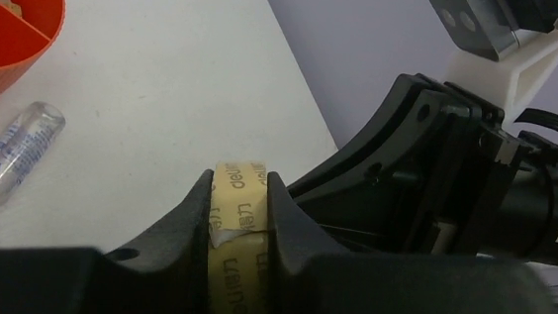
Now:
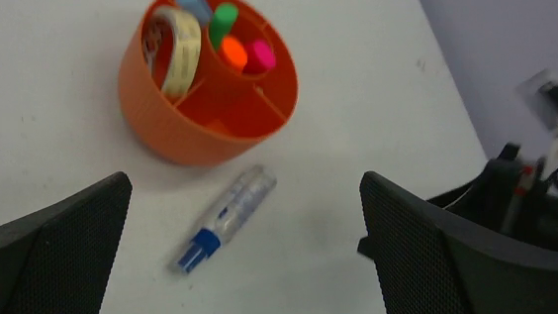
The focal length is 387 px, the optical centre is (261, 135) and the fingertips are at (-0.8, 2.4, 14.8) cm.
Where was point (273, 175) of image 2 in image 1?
[59, 113]
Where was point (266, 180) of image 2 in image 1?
[50, 119]
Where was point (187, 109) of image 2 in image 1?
out of view
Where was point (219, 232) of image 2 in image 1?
out of view
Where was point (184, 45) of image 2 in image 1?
out of view
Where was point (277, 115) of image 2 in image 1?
[38, 34]
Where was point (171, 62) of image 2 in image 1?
out of view
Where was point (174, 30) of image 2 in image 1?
out of view
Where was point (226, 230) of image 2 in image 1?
out of view
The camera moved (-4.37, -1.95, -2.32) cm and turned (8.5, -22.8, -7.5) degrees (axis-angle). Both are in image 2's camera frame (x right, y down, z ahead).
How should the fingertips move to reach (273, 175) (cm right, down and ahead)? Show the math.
Match in image 1: (59, 113)
Lens distortion: small
With the camera's turn undone = (59, 113) rotated by (-8.5, 22.8, 7.5) degrees = (229, 157)
Parallax in x = 229 - 273 = -44 px
Pixels from centre = 229 - 261 = -32 px
Depth = (focal length · move right - pixels from centre · move ahead) / parallax = (387 · (-4.37) - (-32) · (-2.32)) / (-44) = (-1691.19 - 74.24) / (-44) = -1765.43 / (-44) = 40.1 cm
Right of the camera = (x - centre x) · depth / focal length = (273 - 261) · 40.1 / 387 = 1.2 cm
Down from the camera = (y - centre y) · depth / focal length = (175 - 135) · 40.1 / 387 = 4.1 cm
Offset = (right, down, depth) - fingertips = (1.2, 4.1, 40.1) - (-0.8, 2.4, 14.8) = (2.0, 1.7, 25.3) cm
If I closed now, would that point be between the fingertips? no
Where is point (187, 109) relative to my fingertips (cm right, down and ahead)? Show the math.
Match in image 1: out of view, so can't triangulate
Depth ≈ 34.7 cm
Right of the camera = (x - centre x) · depth / focal length = (187 - 261) · 34.7 / 387 = -6.6 cm
Down from the camera = (y - centre y) · depth / focal length = (109 - 135) · 34.7 / 387 = -2.3 cm
Offset = (right, down, depth) - fingertips = (-6.6, -2.3, 34.7) - (-0.8, 2.4, 14.8) = (-5.8, -4.7, 19.9) cm
If I closed now, would that point be between the fingertips? no
